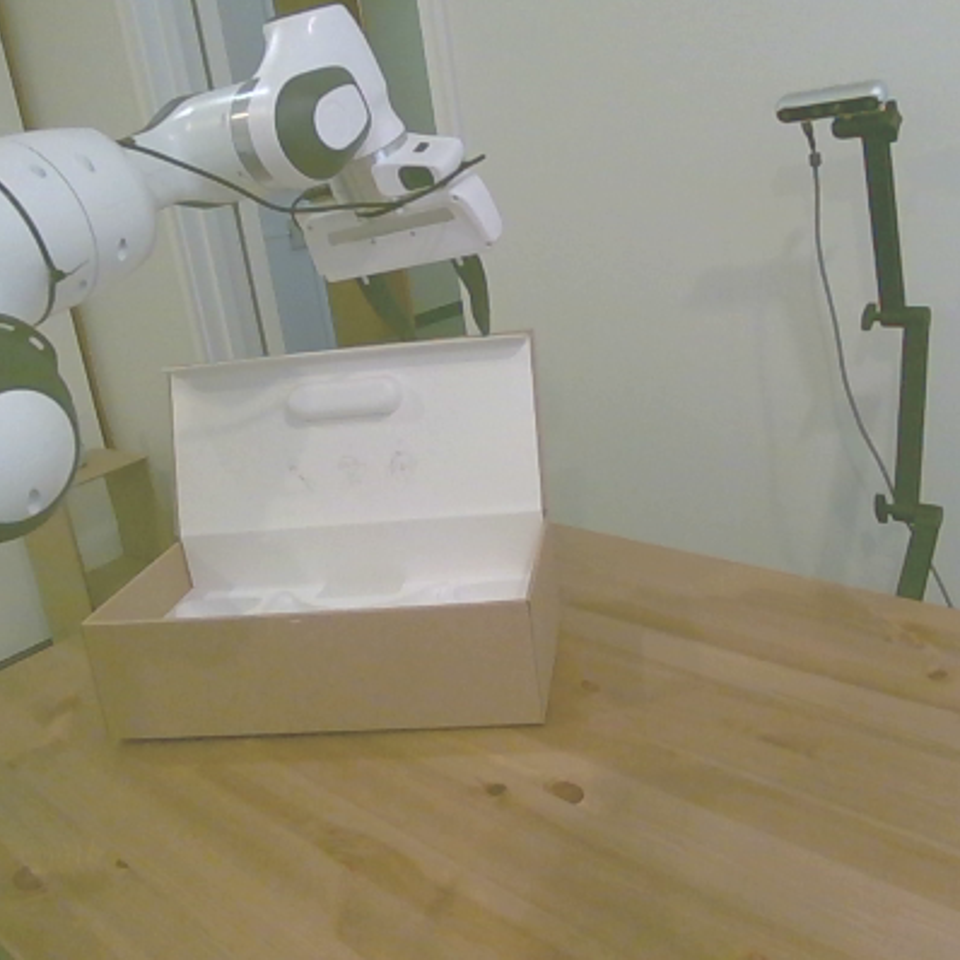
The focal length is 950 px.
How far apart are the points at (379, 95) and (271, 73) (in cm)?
10.8
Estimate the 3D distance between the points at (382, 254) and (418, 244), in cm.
4.2
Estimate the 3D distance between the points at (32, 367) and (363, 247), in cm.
46.6
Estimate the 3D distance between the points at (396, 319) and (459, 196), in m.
0.176
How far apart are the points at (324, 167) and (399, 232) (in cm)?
15.0
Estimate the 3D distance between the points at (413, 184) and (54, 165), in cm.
35.1
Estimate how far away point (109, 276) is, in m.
0.603
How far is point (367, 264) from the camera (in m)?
0.946
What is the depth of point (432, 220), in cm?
90.1
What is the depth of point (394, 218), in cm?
91.0
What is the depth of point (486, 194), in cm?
89.1
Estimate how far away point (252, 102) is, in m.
0.757
